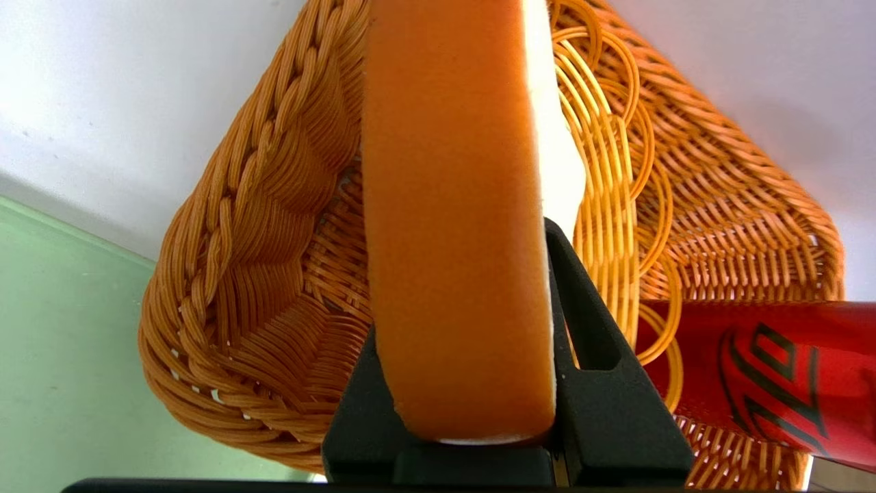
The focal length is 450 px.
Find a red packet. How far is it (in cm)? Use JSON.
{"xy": [759, 376], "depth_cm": 16.1}
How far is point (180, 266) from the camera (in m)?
0.113
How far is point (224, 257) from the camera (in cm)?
11.7
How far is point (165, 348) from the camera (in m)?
0.110
